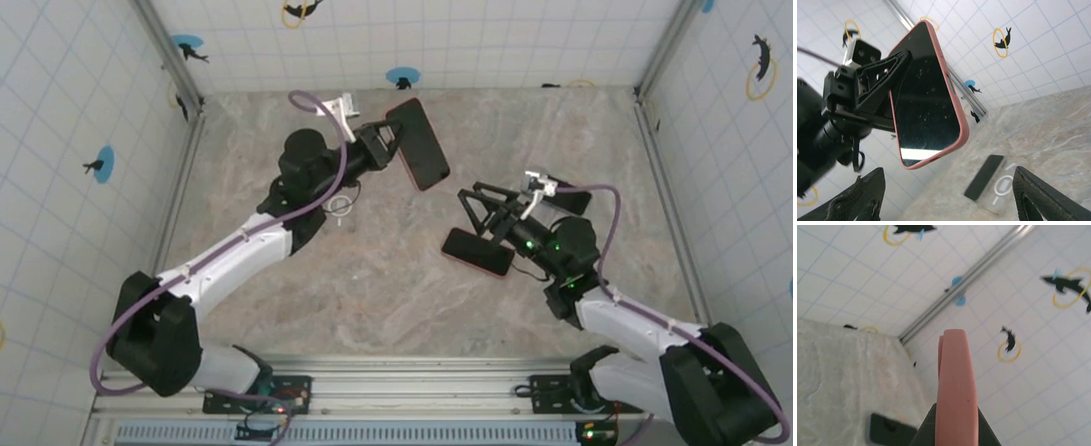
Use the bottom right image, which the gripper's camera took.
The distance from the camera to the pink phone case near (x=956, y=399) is 7.1 centimetres.
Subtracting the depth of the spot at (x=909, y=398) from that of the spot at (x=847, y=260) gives -14.8 centimetres.
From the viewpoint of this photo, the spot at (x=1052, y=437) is 61.9 centimetres away.
